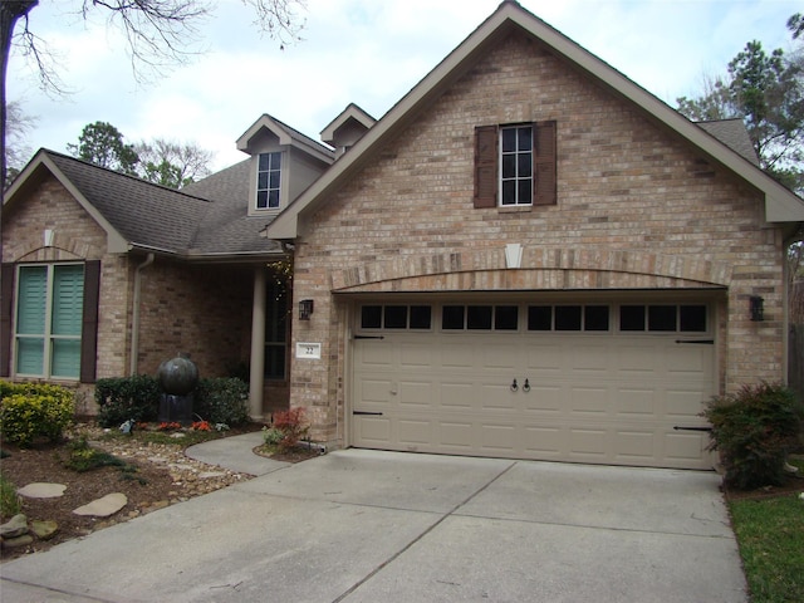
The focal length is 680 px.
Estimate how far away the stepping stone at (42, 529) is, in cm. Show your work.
Opposite edges: (29, 528), (59, 528)
Actual span: about 26.9 cm
Span in the image = 59 - 29 = 30 px
Distance from the camera = focal length * actual span / span in the image = 680 * 26.9 / 30 = 609.7 cm
